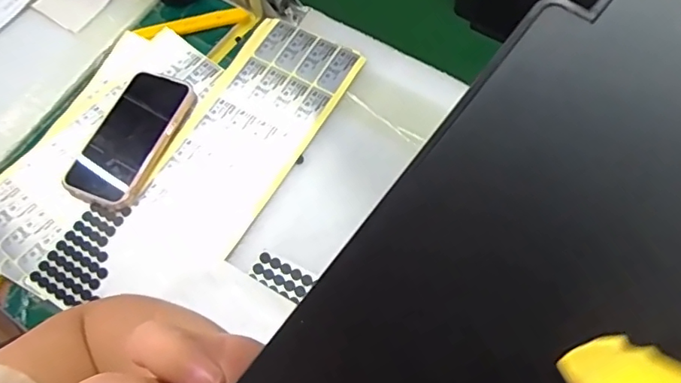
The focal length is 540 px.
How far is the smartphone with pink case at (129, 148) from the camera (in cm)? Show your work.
Edges: (172, 79), (89, 202)
Real size ≈ 15.0 cm
Size in the image = √((172 − 89)² + (202 − 79)²) = 148 px
Depth = focal length × real size / size in the image = 540 × 15.0 / 148 = 54.7 cm
